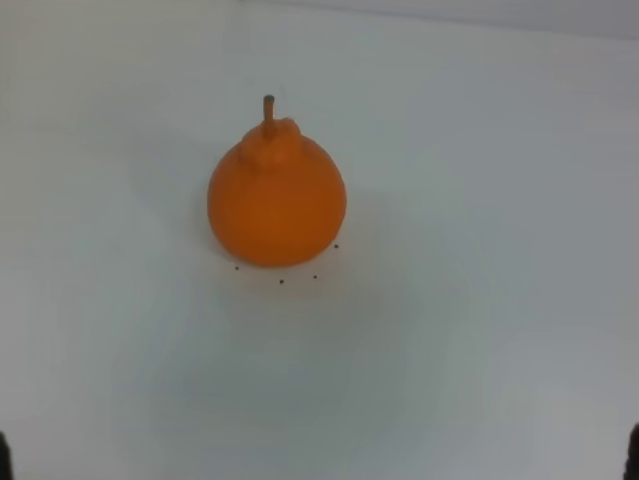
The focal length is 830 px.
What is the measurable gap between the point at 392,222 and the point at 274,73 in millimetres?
163

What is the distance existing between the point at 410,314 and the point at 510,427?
8.1cm

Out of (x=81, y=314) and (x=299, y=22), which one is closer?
(x=81, y=314)

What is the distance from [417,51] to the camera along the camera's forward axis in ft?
2.06

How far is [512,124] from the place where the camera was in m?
0.58

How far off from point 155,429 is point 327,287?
0.415 feet

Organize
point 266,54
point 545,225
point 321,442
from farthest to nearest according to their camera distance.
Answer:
point 266,54 → point 545,225 → point 321,442

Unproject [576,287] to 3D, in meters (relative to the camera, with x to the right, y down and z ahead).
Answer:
(0.145, 0.027, 0.480)

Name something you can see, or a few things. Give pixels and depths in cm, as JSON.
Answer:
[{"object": "orange", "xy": [276, 200], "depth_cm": 42.7}]

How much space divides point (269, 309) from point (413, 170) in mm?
147

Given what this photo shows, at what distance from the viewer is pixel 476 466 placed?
1.307 ft

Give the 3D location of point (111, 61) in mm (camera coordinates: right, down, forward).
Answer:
(-148, -128, 600)

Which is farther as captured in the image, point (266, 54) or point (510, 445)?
point (266, 54)

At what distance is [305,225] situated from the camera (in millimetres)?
438

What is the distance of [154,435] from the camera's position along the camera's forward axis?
398 millimetres

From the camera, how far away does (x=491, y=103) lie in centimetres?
59.0

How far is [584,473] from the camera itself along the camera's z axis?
0.40m

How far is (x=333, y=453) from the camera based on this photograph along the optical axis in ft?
1.31
